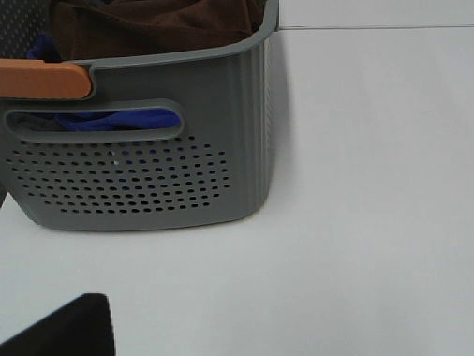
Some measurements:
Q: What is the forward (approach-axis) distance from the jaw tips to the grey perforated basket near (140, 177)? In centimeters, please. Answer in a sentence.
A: Projected onto the approach axis, the distance from the fingertips to the grey perforated basket near (140, 177) comes to 26.0 centimeters.
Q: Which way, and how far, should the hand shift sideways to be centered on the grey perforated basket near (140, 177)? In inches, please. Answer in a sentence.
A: The TCP must translate sideways to align with the grey perforated basket near (140, 177), by 4.9 inches to the left.
